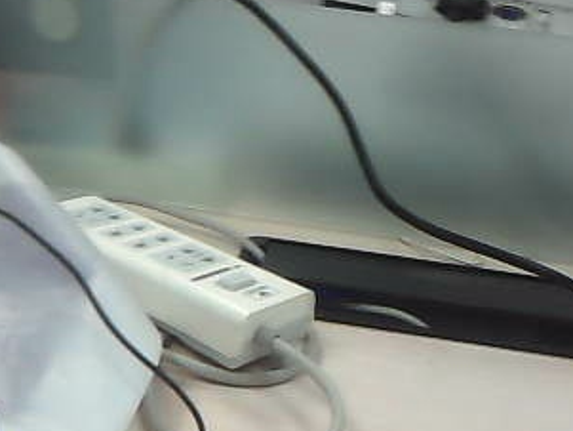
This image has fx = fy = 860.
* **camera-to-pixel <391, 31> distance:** 603 mm
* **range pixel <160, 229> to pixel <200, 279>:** 78 mm
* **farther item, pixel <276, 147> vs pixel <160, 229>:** Pixel <276, 147>
